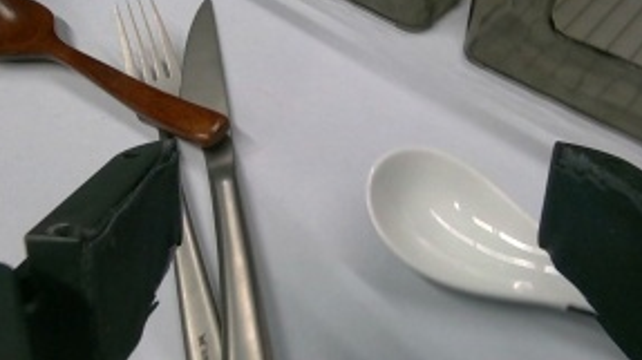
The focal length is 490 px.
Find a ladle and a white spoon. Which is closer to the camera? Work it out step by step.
Ladle: at (1, 23), depth ≈ 23.4 cm
White spoon: at (450, 224), depth ≈ 15.1 cm
Compare the depths: 15.1 < 23.4
Answer: white spoon
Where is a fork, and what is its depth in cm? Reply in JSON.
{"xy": [150, 57], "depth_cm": 23.4}
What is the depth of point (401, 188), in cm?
15.6
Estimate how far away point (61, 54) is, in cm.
22.2
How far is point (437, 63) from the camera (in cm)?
21.5
